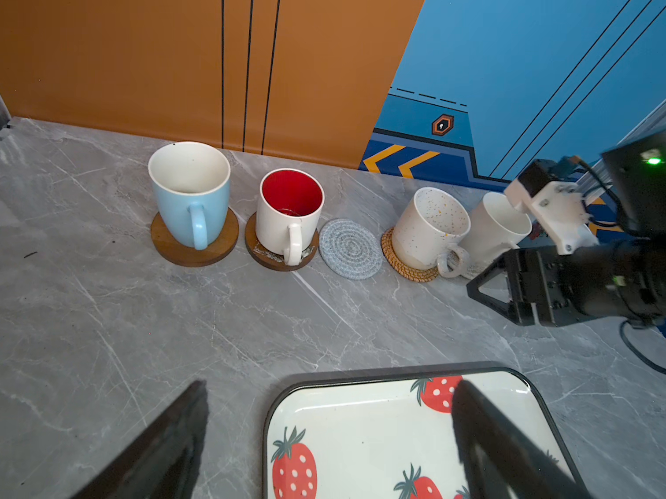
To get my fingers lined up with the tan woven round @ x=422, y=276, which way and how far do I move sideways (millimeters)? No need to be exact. Right 150mm
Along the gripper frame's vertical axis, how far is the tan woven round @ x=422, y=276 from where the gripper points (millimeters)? Down 185mm
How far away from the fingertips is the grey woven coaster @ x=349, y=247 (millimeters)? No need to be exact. About 373mm
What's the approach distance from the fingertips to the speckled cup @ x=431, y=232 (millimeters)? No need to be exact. About 296mm
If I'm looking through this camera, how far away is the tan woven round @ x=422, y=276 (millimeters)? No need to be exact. About 472mm
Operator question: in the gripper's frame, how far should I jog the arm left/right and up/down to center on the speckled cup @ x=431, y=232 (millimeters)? Right 140mm; down 95mm
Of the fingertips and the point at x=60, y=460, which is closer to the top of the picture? The fingertips
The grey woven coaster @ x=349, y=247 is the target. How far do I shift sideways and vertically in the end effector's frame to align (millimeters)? Right 33mm; down 143mm
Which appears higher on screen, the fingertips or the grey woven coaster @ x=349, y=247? The grey woven coaster @ x=349, y=247
